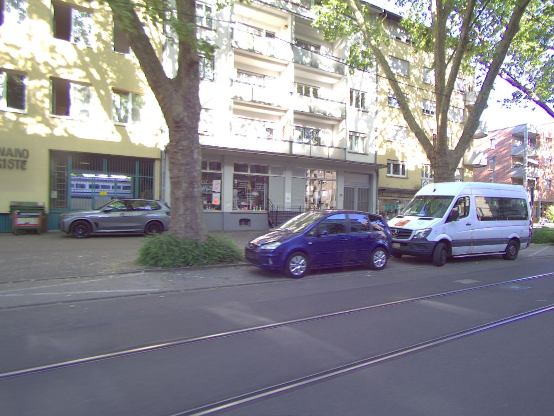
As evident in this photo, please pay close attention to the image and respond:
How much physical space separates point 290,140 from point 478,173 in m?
43.1

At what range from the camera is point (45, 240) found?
13.0 m

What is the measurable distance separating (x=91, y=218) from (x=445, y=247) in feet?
46.3

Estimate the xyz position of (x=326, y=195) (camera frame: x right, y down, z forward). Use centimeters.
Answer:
(380, -91, 2595)

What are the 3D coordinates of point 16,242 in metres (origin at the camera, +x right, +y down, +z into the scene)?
(-9.22, 1.18, 12.29)

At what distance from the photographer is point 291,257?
8.08 m

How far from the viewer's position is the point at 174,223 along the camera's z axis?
30.3ft

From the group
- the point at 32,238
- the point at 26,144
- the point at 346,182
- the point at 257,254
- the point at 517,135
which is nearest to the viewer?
the point at 257,254

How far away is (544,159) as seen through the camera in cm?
5019

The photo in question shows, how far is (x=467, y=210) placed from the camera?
10.8 metres

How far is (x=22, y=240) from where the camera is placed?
1301cm

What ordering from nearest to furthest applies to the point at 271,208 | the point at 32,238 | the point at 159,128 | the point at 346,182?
the point at 32,238 → the point at 159,128 → the point at 271,208 → the point at 346,182

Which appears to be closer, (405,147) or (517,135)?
(405,147)

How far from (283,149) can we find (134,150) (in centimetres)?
914

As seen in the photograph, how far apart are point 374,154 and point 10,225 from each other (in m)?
23.1

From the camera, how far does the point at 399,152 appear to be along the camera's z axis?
92.1 ft

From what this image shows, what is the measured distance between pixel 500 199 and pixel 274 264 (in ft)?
34.1

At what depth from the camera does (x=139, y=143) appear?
1876cm

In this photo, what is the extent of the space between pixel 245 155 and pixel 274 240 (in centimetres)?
1417

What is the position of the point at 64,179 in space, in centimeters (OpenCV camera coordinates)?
(-1080, -138, 1761)

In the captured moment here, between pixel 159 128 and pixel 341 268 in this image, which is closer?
pixel 341 268

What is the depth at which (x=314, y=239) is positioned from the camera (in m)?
8.23

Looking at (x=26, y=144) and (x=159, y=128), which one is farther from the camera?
(x=159, y=128)
